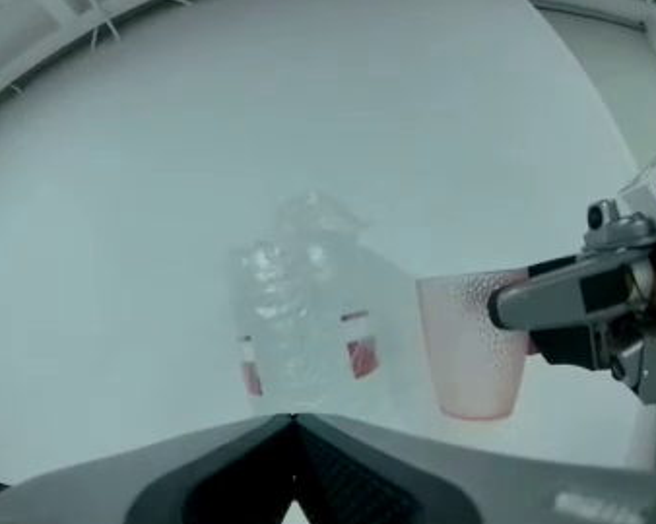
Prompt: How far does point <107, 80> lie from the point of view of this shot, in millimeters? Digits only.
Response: 912

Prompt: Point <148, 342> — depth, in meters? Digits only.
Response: 0.734

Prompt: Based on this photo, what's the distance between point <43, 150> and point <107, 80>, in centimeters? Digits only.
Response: 42.0

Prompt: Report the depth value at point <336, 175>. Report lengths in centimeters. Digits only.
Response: 81.2

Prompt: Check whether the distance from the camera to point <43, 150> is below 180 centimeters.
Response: yes

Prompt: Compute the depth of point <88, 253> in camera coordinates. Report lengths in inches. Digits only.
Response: 30.8

